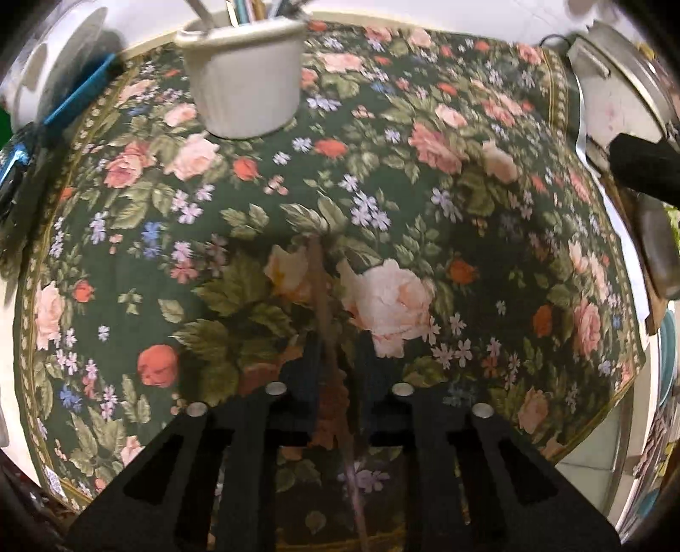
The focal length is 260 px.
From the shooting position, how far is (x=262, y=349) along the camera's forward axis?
113 millimetres

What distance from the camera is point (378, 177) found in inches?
6.24

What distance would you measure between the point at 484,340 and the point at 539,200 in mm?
159

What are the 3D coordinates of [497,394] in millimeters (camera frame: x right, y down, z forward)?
(90, 70, 119)

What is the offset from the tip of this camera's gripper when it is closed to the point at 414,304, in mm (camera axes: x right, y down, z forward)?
(38, -19, 1)

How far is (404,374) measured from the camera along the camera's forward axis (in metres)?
0.118

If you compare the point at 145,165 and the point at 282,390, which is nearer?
the point at 282,390

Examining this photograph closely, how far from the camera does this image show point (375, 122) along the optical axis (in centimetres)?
18.1

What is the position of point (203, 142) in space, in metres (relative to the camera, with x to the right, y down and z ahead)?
(-0.099, -0.095, 0.152)

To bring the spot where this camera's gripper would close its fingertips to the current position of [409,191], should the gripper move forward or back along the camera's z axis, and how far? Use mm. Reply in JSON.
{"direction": "forward", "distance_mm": 28}

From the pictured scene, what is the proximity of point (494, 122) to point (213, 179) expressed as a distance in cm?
28.6

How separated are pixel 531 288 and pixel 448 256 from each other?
73 mm

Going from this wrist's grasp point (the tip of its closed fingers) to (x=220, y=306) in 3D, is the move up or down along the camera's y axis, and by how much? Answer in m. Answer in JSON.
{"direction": "up", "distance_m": 0.019}

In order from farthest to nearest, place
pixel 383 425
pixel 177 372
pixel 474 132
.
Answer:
pixel 474 132, pixel 177 372, pixel 383 425

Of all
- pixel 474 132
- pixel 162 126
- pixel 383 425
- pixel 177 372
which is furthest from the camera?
pixel 474 132

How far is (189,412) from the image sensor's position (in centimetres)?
6.4

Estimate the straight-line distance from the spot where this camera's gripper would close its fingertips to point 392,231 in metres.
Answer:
0.068

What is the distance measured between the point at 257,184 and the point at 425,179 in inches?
4.36

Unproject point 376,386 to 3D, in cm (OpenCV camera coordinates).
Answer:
(1.2, 3.8, 8.2)

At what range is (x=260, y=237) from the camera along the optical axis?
132 millimetres

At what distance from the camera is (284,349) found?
114mm

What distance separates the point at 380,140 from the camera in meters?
0.173

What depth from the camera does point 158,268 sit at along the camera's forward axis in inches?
4.59

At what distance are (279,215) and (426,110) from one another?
0.593 ft

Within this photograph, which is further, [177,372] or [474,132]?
[474,132]

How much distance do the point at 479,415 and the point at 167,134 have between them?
253mm
